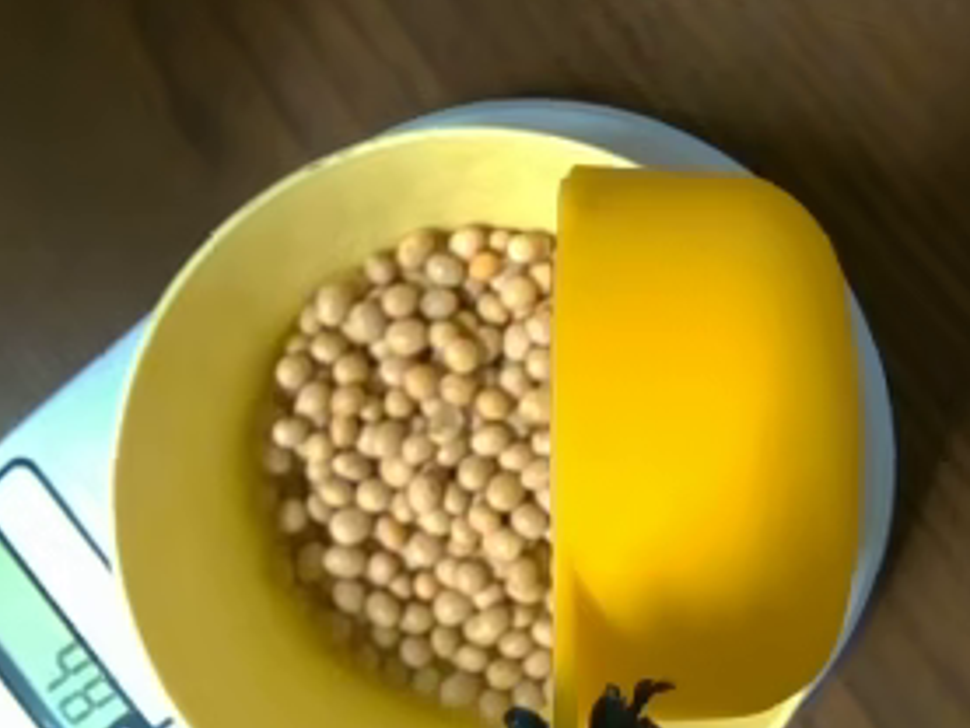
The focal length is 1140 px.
The estimate for the length of the bright yellow scoop is two inches.
The bright yellow scoop appears at a camera distance of four inches.
The bright yellow scoop @ column 698, row 435 and the beans @ column 393, row 470 sit about five inches from each other.
